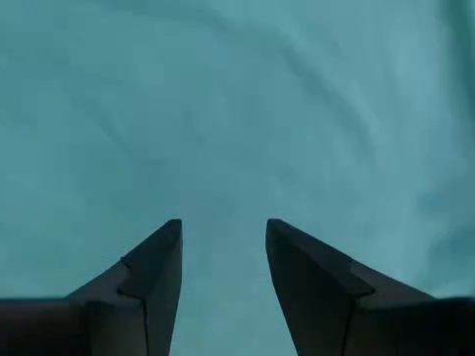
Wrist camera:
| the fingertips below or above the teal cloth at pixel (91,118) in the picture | Below |
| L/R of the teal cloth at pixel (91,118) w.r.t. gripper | Left |
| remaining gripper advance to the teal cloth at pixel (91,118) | 57 mm |
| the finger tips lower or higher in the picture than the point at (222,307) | Higher |
